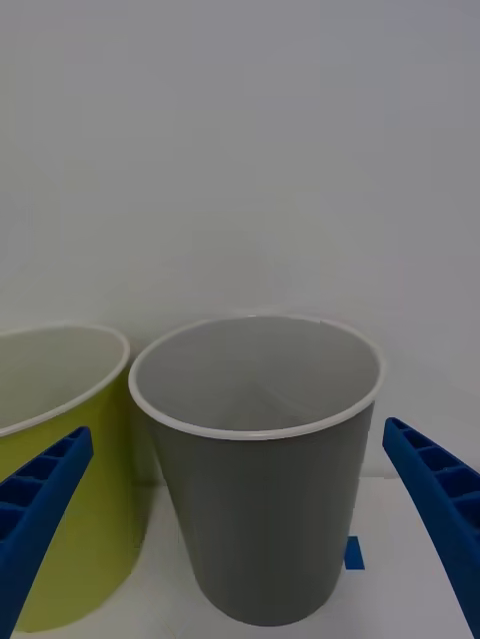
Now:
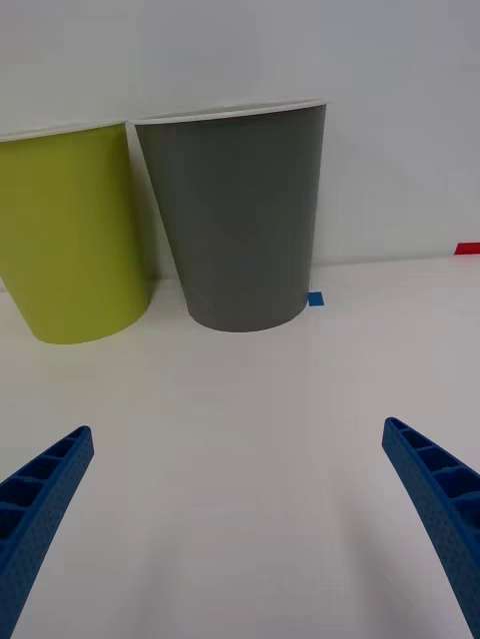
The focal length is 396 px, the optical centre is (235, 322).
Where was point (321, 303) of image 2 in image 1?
[360, 564]
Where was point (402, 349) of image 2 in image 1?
out of view
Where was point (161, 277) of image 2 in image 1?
[158, 483]
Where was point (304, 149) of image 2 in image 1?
[356, 440]
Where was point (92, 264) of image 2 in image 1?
[72, 543]
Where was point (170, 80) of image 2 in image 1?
[182, 287]
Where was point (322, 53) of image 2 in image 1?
[360, 268]
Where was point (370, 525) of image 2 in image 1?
out of view
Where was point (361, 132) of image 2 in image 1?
[403, 345]
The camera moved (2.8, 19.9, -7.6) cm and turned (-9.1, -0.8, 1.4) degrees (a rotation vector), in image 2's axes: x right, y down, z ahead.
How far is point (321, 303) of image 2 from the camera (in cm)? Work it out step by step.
Same point in image 1: (360, 564)
Lens distortion: small
Without the rotation = (360, 564) rotated by (9.1, 0.8, -1.4) degrees = (361, 483)
Parallax in y = 483 − 303 = 180 px
Pixels from centre = 483 − 322 = 161 px
Depth = (focal length × move down − pixels from centre × move ahead) / parallax = (396 × 19.9 − 161 × (-7.6)) / 180 = (7880.4 − (-1223.6)) / 180 = 9104 / 180 = 50.6 cm
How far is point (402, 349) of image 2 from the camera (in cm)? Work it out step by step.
Same point in image 1: out of view, so can't triangulate
Depth by eye ≈ 40.0 cm
